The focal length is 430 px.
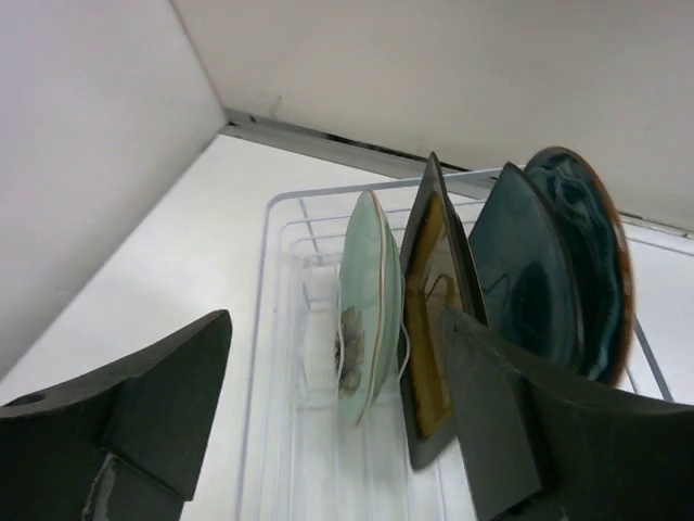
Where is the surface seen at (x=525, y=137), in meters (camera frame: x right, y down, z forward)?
(0.205, -0.147, 0.497)

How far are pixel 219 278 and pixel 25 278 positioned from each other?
23.6cm

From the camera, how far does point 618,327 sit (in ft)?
0.80

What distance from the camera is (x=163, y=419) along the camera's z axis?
0.10 m

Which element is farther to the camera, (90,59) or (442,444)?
(90,59)

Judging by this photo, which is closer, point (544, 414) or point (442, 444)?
point (544, 414)

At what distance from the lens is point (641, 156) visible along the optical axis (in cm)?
45.3

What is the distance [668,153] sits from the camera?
0.44 metres

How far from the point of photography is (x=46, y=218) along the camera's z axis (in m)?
0.52

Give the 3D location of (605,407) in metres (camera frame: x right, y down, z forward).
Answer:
(0.039, 0.022, 0.065)

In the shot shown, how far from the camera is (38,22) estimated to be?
0.45 meters

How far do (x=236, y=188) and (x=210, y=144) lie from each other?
0.397ft

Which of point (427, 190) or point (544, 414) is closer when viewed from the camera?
point (544, 414)

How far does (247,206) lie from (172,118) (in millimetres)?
187

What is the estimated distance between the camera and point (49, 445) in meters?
0.06

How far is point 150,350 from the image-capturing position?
107mm

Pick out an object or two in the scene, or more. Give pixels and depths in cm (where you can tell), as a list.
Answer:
- mint plate (369, 294)
- yellow plate (432, 294): 33.7 cm
- round teal plate (586, 244): 26.4 cm
- square teal plate (521, 270): 31.0 cm

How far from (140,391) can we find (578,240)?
264 mm
